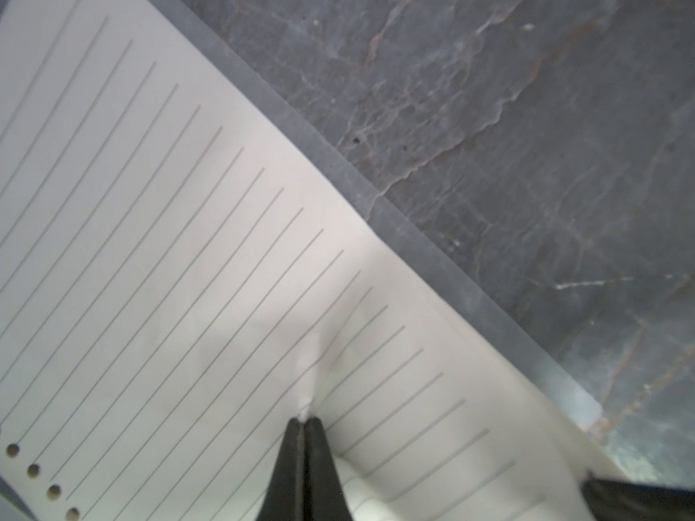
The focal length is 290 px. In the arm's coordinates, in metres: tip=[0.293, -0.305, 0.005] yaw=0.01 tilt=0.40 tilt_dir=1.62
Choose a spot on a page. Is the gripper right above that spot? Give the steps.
Page: at (147, 291)
Going straight down, the gripper lands at: (306, 420)
Error right in the picture ≈ -0.054 m
Error up in the picture ≈ 0.042 m
Picture right, in the arm's axes = (cos(yaw), sin(yaw)) = (cos(0.01), sin(0.01)) = (1.000, 0.010)
Picture up, in the arm's axes = (-sin(yaw), cos(yaw)) = (-0.010, 1.000)
Move = error right × picture right + error up × picture up = -0.054 × (1.000, 0.010) + 0.042 × (-0.010, 1.000) = (-0.054, 0.041) m
Target = tip + move = (0.293, -0.305) + (-0.054, 0.041) = (0.239, -0.264) m
Length of the move = √((-0.054)² + 0.041²) = 0.068 m
Lined up (within 0.02 m)? 0.068 ≥ 0.02, so no
